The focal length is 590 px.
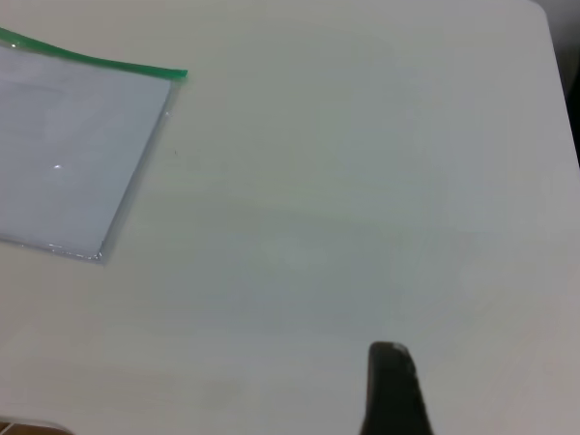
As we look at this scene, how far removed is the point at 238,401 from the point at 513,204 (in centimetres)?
32.3

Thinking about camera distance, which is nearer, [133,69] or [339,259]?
[339,259]

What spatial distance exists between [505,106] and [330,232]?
0.258 m

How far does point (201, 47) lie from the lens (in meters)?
0.661

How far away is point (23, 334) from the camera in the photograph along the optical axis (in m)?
0.472

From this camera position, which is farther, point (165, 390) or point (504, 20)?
point (504, 20)

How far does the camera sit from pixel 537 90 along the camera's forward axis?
66.2 centimetres

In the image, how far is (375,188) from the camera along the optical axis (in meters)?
0.574

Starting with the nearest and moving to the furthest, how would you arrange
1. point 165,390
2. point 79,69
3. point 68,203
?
1. point 165,390
2. point 68,203
3. point 79,69

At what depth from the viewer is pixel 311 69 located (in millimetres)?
656

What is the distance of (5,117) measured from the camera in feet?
1.926

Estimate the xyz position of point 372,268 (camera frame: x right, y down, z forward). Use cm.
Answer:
(7.4, 4.5, 52.6)

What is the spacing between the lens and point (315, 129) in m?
0.610

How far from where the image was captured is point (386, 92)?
645mm

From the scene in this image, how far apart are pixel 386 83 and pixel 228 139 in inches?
7.48

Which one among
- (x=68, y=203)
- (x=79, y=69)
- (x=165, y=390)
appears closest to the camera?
(x=165, y=390)

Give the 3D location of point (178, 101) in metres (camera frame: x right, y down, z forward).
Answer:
(-0.117, -0.122, 0.617)

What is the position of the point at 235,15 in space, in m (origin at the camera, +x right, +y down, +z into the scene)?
(-0.064, -0.236, 0.694)

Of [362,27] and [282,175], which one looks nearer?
[282,175]

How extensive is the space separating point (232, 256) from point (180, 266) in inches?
1.82

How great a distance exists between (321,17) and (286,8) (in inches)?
1.72

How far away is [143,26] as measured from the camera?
26.49 inches

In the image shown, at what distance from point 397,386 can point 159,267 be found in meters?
0.428
